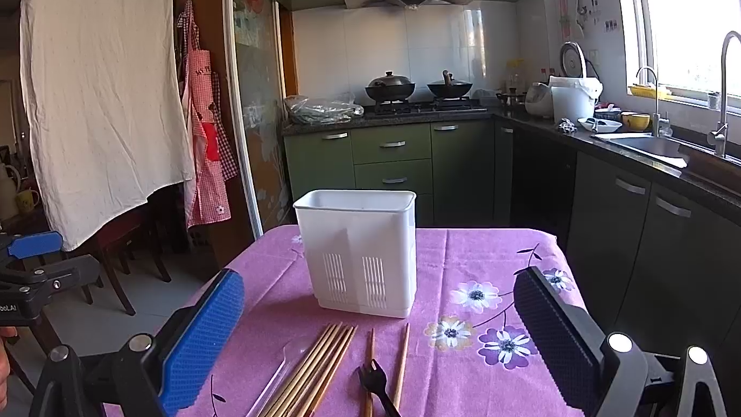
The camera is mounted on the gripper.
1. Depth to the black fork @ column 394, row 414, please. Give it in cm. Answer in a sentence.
From the lens, the black fork @ column 394, row 414 is about 25.4 cm away.
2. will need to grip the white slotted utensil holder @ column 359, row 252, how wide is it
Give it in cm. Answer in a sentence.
The white slotted utensil holder @ column 359, row 252 is roughly 14.4 cm across.
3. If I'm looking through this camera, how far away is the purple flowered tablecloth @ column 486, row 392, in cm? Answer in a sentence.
From where the picture was taken, the purple flowered tablecloth @ column 486, row 392 is about 27.4 cm away.
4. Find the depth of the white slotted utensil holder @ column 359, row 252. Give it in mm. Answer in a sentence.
In camera coordinates, the white slotted utensil holder @ column 359, row 252 has a depth of 387 mm.
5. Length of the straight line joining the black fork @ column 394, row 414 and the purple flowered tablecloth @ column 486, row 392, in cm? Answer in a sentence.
The black fork @ column 394, row 414 and the purple flowered tablecloth @ column 486, row 392 are 9.7 cm apart.
